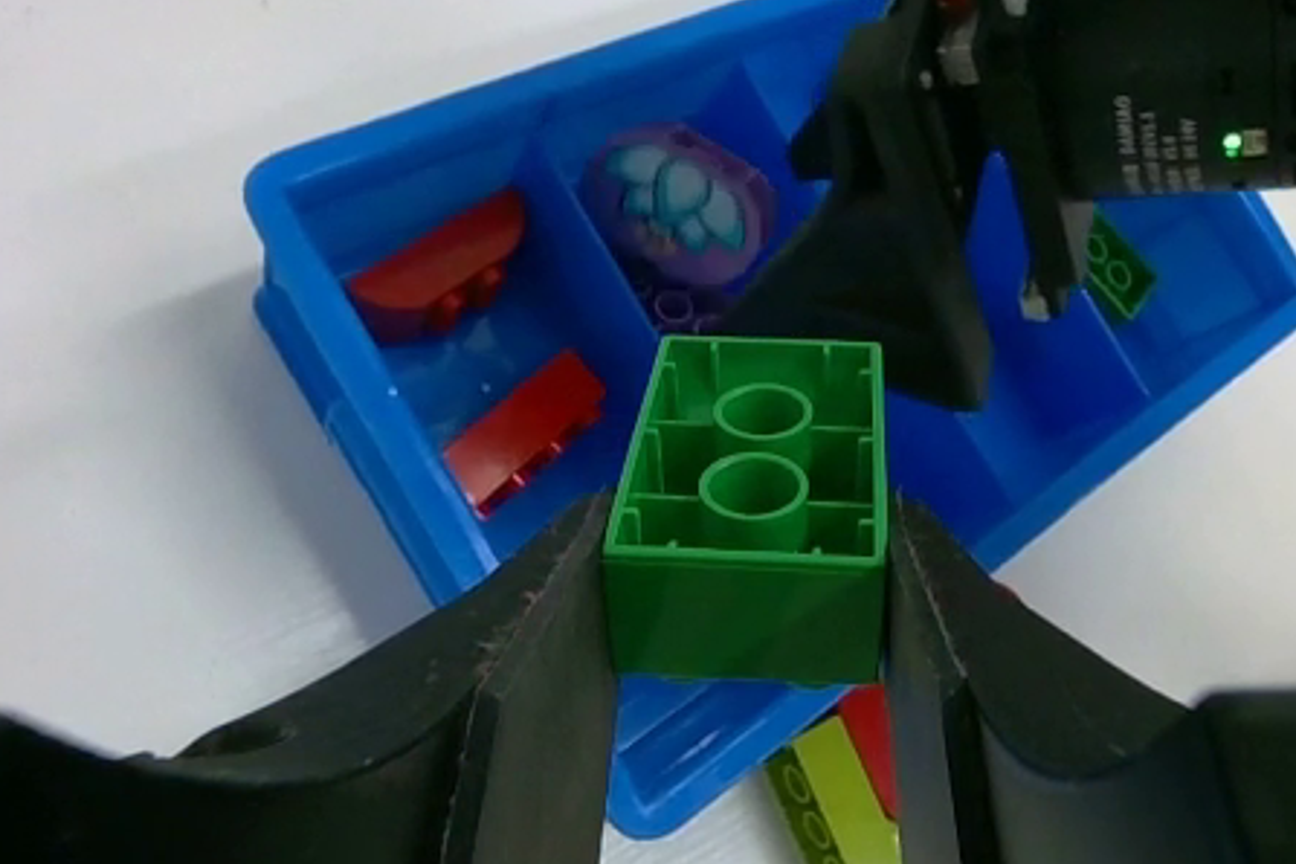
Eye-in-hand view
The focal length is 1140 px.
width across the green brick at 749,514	0.032 metres
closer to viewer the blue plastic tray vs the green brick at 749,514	the green brick
